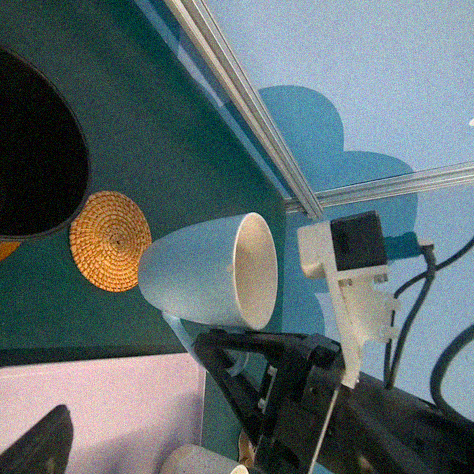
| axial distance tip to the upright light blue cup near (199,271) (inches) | 3.9 |
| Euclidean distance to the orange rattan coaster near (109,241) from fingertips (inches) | 9.2 |
